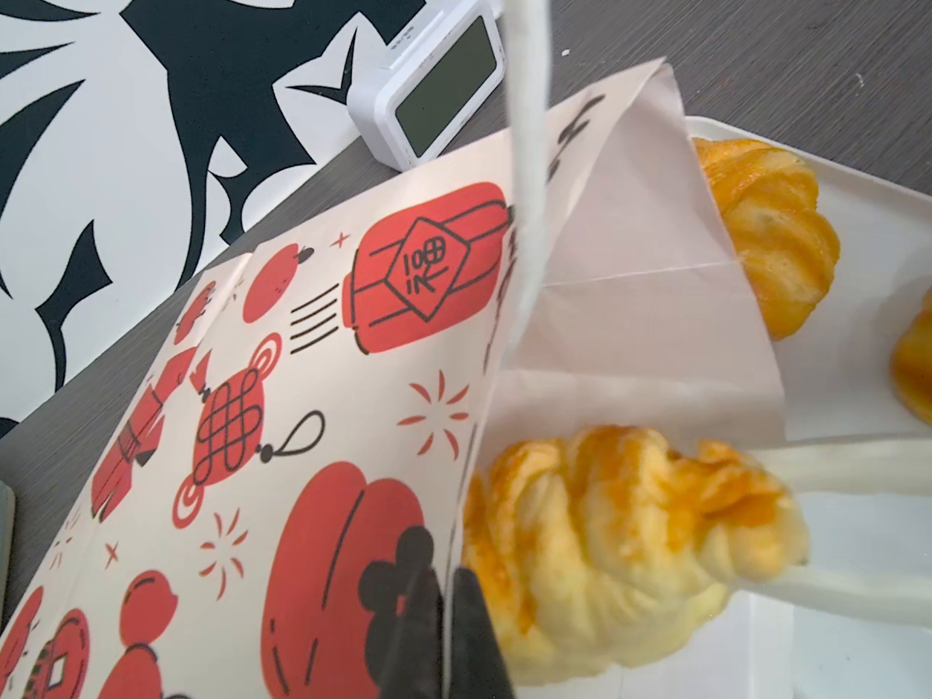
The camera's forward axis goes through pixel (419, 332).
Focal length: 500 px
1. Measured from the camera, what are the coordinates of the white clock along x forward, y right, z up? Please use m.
(0.385, -0.019, 0.158)
